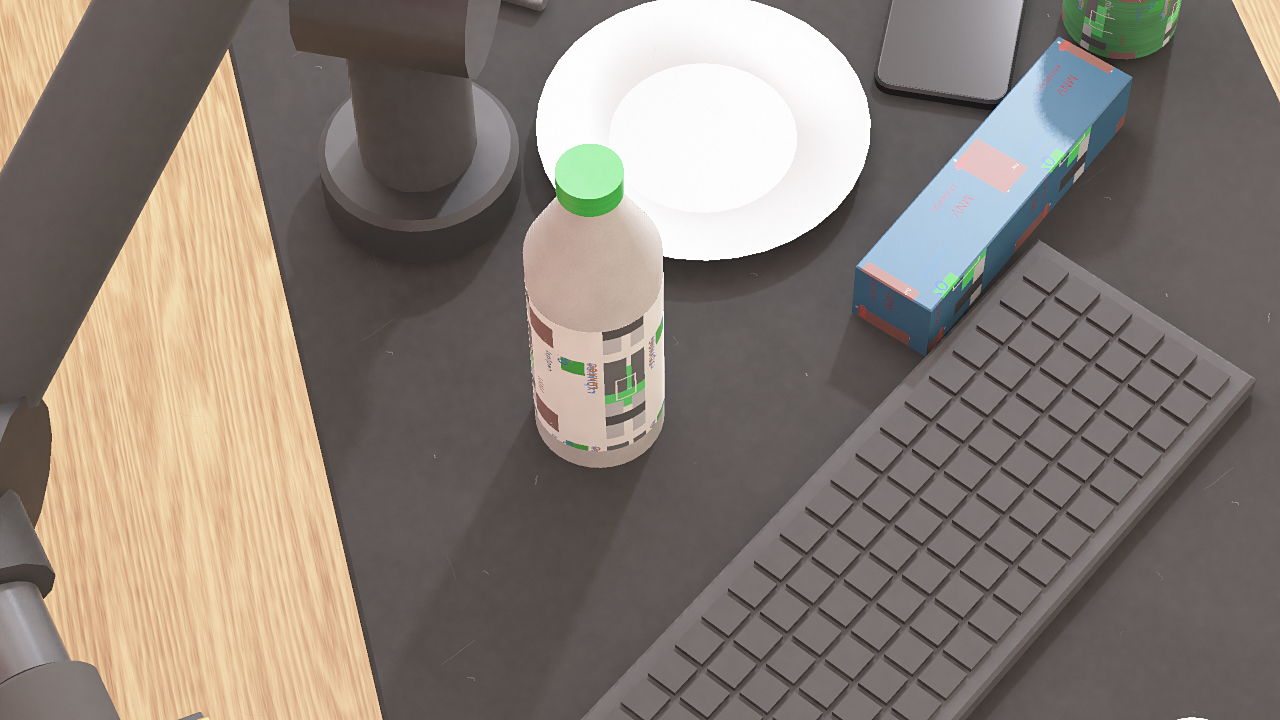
Prompt: If you stretched a string from the plate seen at (713, 121) straight to the keyboard seen at (949, 515), how long would it be? Round it.
Response: Approx. 0.3 m

Prompt: Find the depth of the spot at pixel (1141, 363). Round it.
Response: Approx. 1.5 m

Prompt: Distance of the keyboard seen at (949, 515) from the lens? Round it.
Response: Approx. 1.4 m

Prompt: What's the distance from my viewpoint to the bottle seen at (595, 314)? Round it.
Response: Approx. 1.4 m

Prompt: the spot at pixel (78, 4) further from lens than the box seen at (990, 196)
Return a boolean.
Response: True

